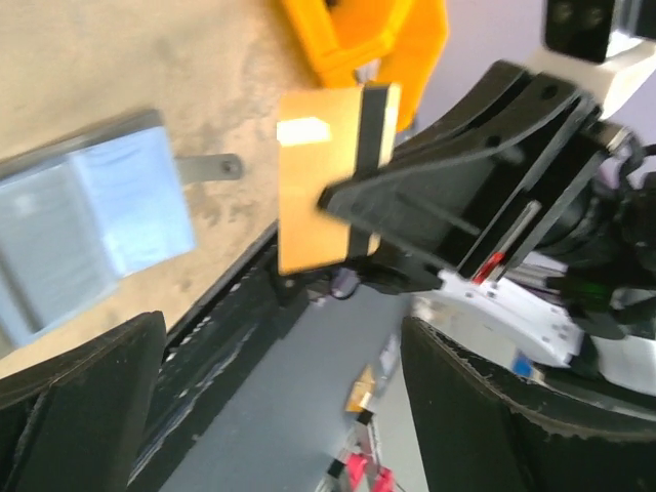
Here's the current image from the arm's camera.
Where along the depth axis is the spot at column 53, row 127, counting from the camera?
approx. 24.6 centimetres
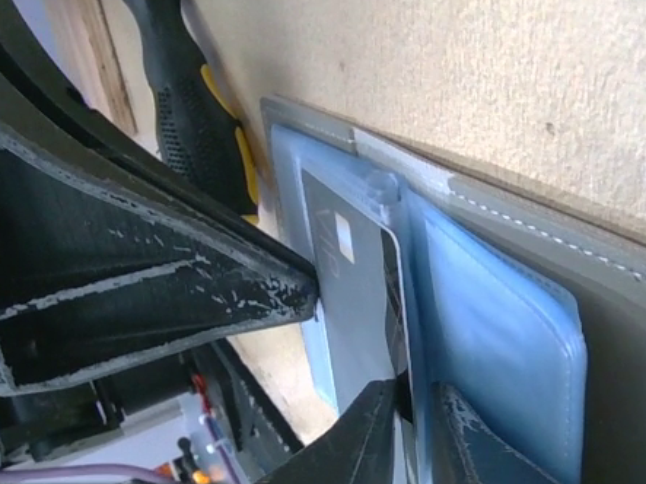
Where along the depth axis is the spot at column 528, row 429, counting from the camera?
approx. 10.4 centimetres
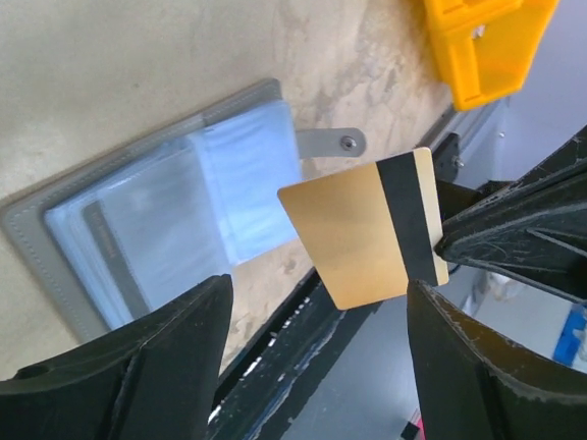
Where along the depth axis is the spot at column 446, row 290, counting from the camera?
approx. 69.5 centimetres
